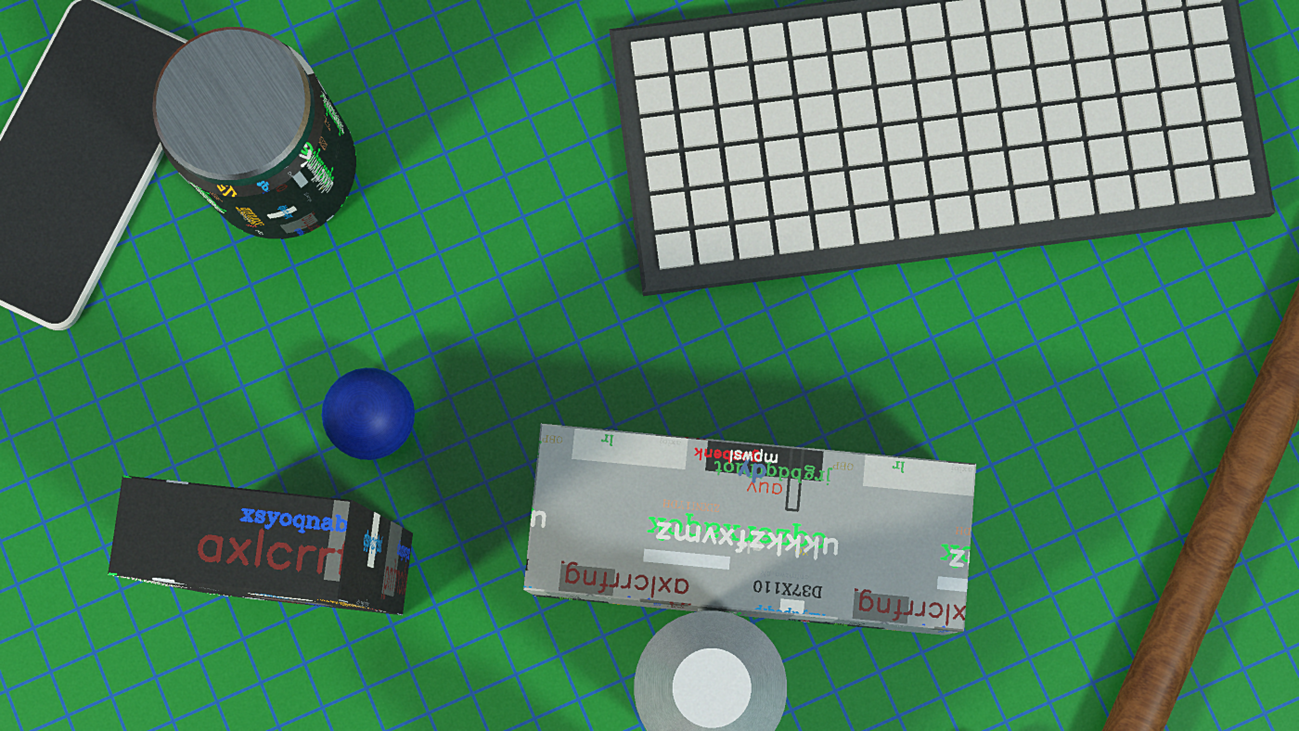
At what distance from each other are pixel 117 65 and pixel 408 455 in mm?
238

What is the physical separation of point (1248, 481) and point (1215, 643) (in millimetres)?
78

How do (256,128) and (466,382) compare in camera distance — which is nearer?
(256,128)

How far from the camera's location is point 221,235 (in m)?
1.009

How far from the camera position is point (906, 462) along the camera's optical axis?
911mm

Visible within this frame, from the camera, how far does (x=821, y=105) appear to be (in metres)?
0.995

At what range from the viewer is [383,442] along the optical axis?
0.958m

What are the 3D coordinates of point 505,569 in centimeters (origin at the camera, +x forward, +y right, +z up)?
(98.2, -6.8, -9.5)

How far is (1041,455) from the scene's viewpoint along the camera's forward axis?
98.5 cm

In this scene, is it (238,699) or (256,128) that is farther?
(238,699)

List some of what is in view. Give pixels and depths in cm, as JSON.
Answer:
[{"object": "ball", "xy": [367, 414], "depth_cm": 95.1}, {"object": "keyboard", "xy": [929, 132], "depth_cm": 99.2}]

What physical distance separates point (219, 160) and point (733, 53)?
0.254 meters

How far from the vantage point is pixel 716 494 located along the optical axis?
0.911m

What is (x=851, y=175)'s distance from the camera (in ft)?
3.246

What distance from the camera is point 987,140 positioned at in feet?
3.251

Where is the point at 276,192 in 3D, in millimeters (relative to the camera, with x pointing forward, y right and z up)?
(921, -164, 76)

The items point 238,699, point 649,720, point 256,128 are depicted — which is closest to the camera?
point 649,720

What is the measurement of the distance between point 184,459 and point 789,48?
0.348 metres
